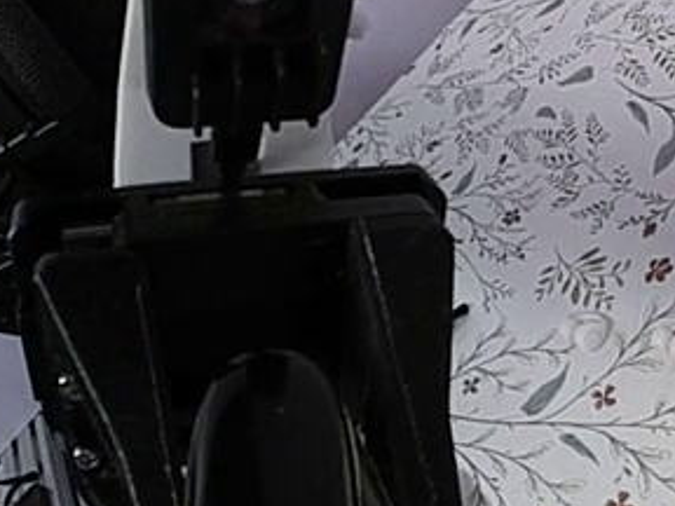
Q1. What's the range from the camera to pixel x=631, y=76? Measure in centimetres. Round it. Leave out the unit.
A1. 53

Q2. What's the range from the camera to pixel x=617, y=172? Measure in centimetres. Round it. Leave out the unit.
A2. 48

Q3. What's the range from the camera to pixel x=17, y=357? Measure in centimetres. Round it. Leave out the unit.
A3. 76

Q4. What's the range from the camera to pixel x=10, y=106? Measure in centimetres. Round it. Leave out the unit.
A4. 23

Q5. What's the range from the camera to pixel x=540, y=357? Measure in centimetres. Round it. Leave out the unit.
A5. 43

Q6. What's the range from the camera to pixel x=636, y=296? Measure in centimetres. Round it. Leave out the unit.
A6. 41

